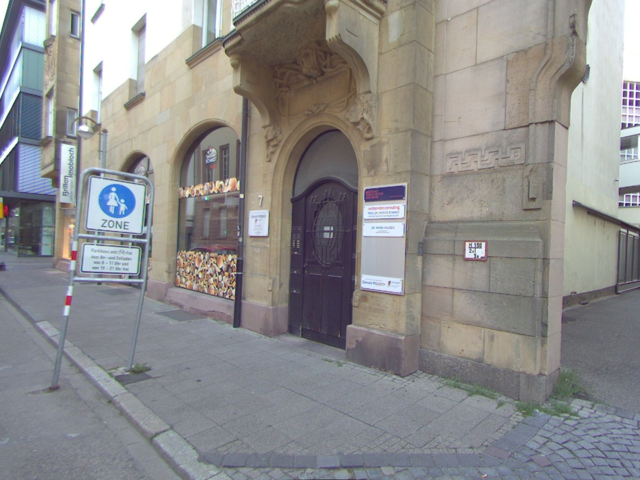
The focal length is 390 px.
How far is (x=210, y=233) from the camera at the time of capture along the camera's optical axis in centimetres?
3213

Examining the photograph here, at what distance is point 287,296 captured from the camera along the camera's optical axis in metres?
6.26

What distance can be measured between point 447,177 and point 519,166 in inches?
30.6

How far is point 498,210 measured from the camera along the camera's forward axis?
12.9 feet

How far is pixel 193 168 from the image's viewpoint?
9.58 metres

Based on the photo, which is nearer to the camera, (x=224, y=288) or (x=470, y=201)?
(x=470, y=201)

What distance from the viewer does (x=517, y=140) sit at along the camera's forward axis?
3853 mm

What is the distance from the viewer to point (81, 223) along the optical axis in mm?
4406

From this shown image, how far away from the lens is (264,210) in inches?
246

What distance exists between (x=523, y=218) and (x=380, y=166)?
1.64m

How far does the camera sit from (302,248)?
606cm

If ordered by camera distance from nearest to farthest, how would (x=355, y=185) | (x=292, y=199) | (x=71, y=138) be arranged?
(x=355, y=185) < (x=292, y=199) < (x=71, y=138)

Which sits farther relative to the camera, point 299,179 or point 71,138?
point 71,138

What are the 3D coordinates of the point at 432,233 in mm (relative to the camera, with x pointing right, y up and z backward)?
(1269, 71, -4418)

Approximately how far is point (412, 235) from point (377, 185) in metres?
0.69

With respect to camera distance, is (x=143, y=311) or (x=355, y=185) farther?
(x=143, y=311)

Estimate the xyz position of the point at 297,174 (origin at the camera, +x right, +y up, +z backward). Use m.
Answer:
(-0.36, 1.03, -6.47)

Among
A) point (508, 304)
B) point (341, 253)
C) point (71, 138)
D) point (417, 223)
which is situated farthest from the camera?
point (71, 138)

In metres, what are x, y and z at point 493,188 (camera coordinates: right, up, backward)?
(1.78, 0.51, -3.98)

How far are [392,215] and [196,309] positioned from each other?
16.1 feet

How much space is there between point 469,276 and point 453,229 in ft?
1.71

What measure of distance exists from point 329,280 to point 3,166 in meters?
38.1

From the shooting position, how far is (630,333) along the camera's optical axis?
6066 millimetres
